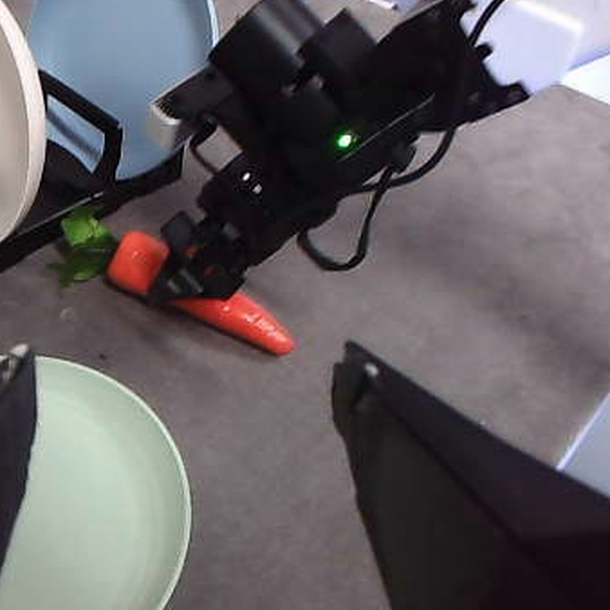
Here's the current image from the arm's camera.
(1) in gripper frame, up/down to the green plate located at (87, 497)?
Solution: down: 9.6 in
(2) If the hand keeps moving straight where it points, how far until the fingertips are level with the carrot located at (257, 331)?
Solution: 14.5 in
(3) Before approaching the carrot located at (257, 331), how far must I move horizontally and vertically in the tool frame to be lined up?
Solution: right: 1.8 in, down: 7.8 in
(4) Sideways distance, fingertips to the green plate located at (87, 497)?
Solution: left: 2.2 in
